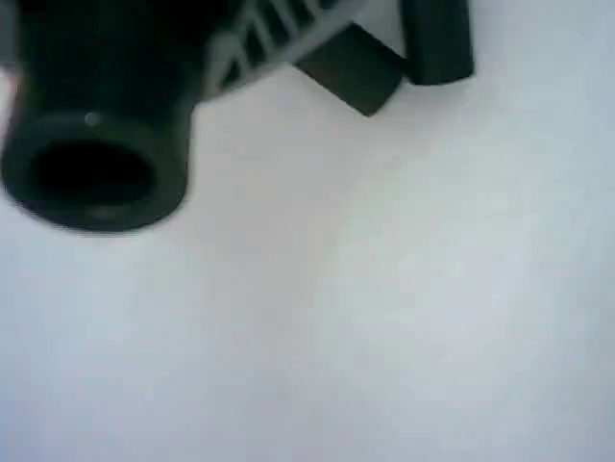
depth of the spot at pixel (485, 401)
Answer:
0.24 meters
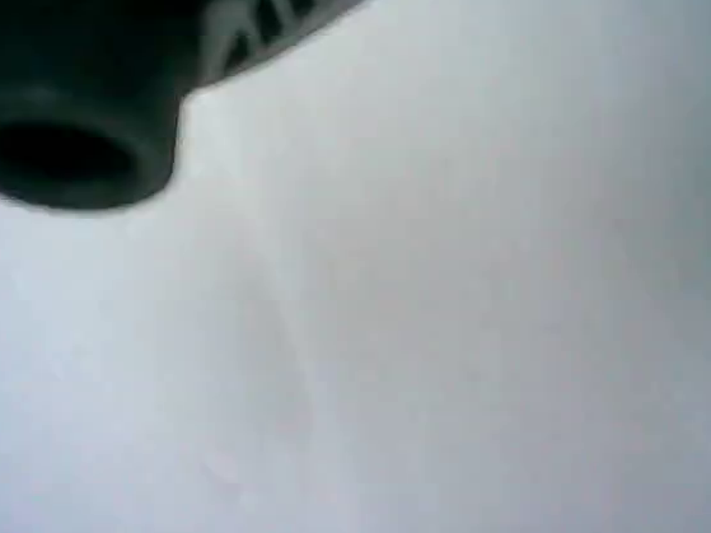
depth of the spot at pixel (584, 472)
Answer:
0.23 meters
